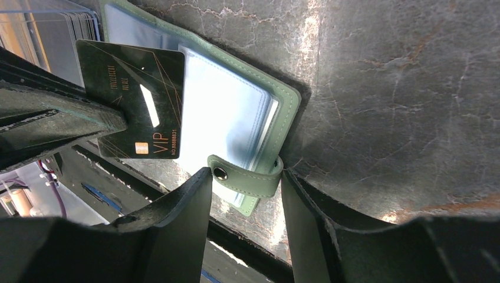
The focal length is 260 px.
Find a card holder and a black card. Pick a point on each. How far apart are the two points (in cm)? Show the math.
Card holder: pixel (247, 174), depth ≈ 14.1 cm
Black card: pixel (132, 75), depth ≈ 14.7 cm
Difference across the image ≈ 8.7 cm
Depth difference = 14.7 - 14.1 = 0.6 cm
Distance = √(difference across the image² + depth difference²) = √(8.7² + 0.6²) = 8.7 cm
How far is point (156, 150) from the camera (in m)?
0.183
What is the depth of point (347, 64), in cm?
10.9
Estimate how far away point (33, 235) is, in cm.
3.2
